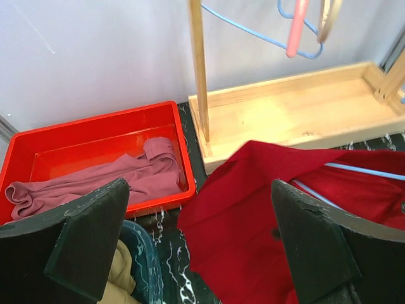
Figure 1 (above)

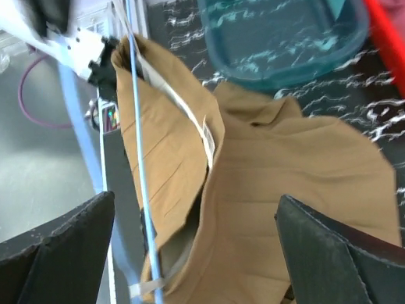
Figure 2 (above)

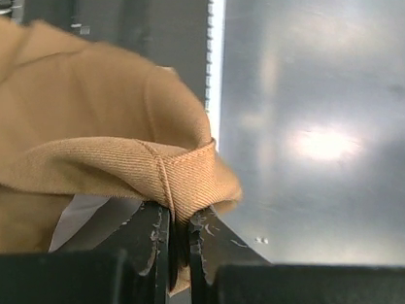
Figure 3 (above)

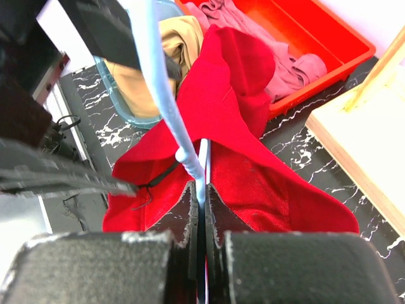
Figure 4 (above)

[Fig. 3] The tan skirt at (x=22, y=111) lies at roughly 236 millimetres from the camera.
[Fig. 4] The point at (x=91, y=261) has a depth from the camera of 32 millimetres.
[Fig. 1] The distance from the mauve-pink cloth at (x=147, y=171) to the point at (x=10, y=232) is 547 millimetres.
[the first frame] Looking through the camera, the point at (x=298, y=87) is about 743 millimetres away.
